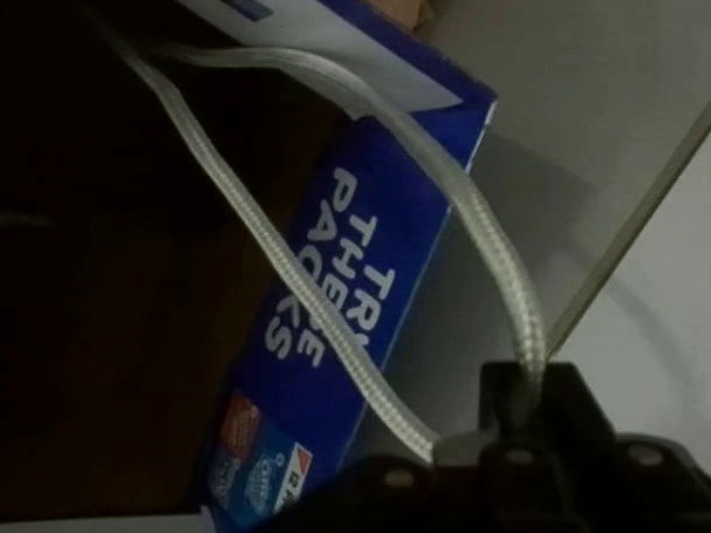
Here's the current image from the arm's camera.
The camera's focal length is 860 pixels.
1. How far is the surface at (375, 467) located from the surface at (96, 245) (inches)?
About 14.7 in, straight-line.
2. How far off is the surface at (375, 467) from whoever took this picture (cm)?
11.9 cm or so.
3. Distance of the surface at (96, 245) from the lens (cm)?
Somewhere near 46.4 cm.
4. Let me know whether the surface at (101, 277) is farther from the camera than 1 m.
No
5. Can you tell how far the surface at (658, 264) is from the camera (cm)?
The camera is 30.2 cm from the surface at (658, 264).
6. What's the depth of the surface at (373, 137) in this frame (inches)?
Estimated at 12.3 in.
